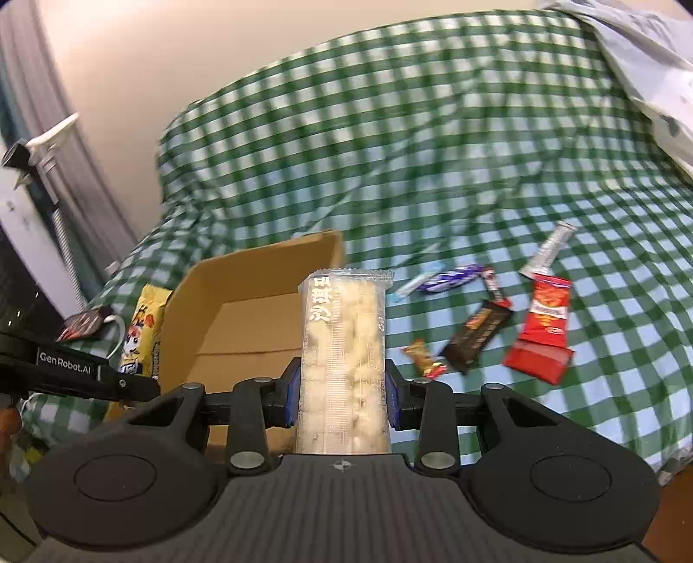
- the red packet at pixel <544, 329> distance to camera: 0.355 meters
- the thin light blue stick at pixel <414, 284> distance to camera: 0.520 meters
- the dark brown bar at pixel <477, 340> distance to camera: 0.384 meters
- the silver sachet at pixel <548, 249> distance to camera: 0.462 meters
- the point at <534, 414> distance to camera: 0.072 meters
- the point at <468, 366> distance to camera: 0.368 meters
